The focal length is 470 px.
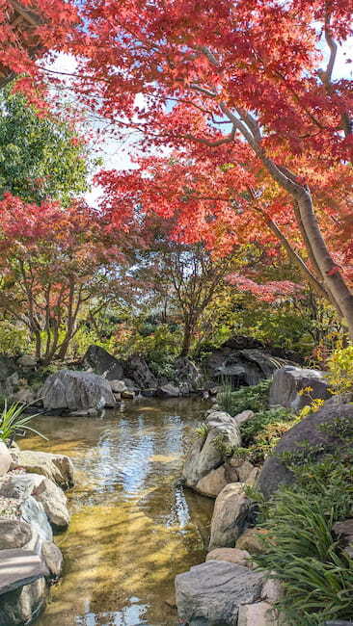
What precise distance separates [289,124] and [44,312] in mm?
11083

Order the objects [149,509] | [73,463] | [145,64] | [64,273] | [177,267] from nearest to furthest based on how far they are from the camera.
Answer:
[145,64] → [149,509] → [73,463] → [64,273] → [177,267]

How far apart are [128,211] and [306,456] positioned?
15.2 ft

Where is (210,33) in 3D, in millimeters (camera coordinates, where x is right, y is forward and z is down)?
(273, 3723, -2236)

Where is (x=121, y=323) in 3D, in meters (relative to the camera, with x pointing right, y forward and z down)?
(-2.05, 17.27, 0.37)

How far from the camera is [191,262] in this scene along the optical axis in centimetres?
1476

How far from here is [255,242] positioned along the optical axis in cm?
1349

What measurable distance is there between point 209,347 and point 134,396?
362 centimetres

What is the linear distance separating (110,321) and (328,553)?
52.1ft

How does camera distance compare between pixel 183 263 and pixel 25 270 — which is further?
pixel 183 263

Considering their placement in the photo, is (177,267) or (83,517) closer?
(83,517)

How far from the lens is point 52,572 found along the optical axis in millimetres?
3654

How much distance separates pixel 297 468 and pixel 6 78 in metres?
5.02

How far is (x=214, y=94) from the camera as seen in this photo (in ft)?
15.1

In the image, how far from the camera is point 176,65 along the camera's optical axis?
4.12m

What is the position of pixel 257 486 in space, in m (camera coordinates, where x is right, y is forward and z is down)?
(0.69, 4.00, 1.49)

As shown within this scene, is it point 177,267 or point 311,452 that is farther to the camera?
point 177,267

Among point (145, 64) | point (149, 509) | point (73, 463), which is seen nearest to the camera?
point (145, 64)

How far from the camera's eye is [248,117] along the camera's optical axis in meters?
4.58

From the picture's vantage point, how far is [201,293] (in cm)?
1523

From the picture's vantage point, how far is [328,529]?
2742 mm

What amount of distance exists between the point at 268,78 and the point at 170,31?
2.98ft

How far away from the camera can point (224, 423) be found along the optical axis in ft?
19.6
